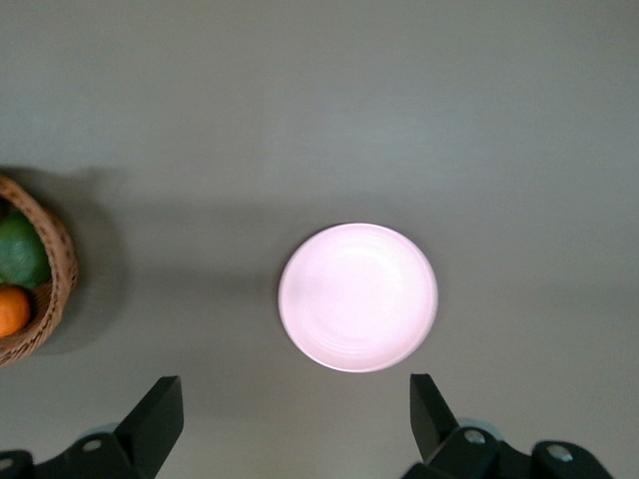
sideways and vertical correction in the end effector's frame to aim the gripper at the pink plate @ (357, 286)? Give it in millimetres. Move the gripper 61 millimetres to the right and 40 millimetres down.
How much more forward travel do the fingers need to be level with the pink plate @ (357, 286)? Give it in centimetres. Something like 34.1 centimetres.
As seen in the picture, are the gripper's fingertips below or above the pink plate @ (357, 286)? In the picture, the gripper's fingertips are below the pink plate @ (357, 286).
